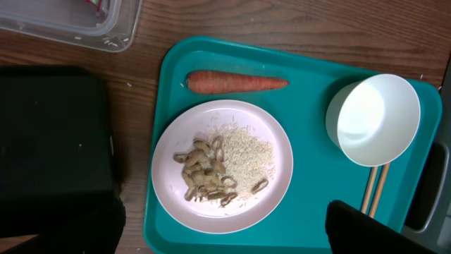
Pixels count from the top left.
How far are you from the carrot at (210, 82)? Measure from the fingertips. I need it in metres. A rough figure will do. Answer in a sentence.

The straight-line distance between the gripper tips and the carrot at (210, 82) is 0.19 metres.

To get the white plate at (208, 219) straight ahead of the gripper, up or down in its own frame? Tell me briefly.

You'd move down.

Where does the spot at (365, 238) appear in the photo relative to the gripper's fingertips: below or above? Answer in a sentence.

The spot at (365, 238) appears below the gripper's fingertips in the photo.

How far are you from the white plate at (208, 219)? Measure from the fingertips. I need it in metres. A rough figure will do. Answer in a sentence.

The straight-line distance between the gripper tips and the white plate at (208, 219) is 0.25 metres.

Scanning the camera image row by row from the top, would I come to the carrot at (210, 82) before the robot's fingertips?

Yes.

